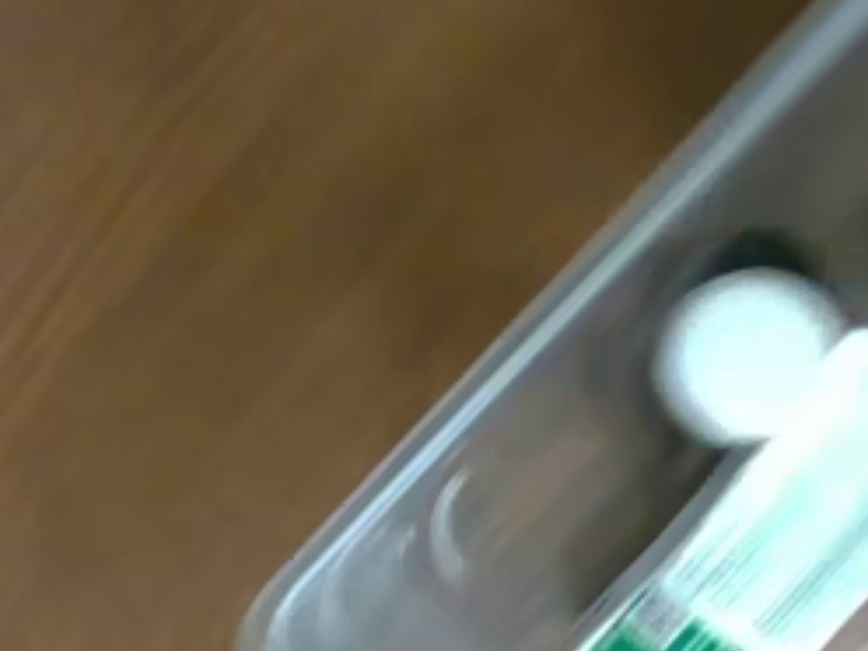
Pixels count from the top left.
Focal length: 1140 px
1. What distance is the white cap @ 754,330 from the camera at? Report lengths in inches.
8.1 in
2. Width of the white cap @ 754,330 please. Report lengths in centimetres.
2.9 cm
